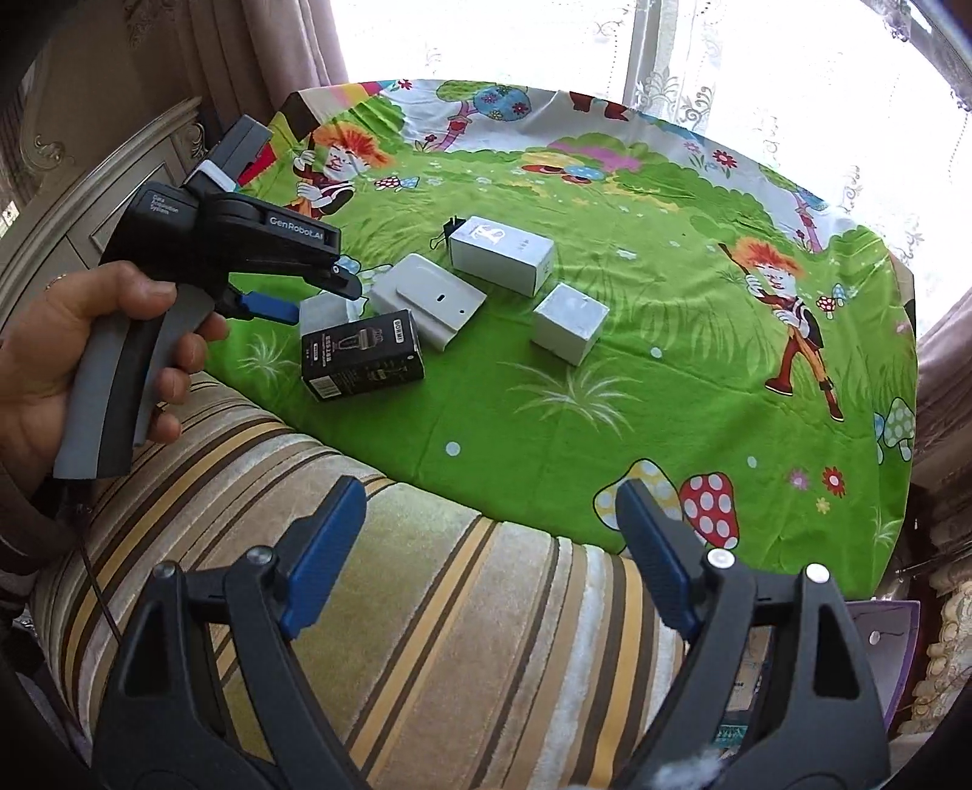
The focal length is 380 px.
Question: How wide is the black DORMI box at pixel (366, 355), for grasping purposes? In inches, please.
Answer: 2.0 inches or so.

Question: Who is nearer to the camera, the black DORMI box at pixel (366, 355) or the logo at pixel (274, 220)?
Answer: I'd say the logo.

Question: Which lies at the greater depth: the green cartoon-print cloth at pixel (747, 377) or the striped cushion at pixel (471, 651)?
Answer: The green cartoon-print cloth.

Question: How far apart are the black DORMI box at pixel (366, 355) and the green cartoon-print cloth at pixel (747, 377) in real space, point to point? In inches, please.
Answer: Estimated: 12.2 inches.

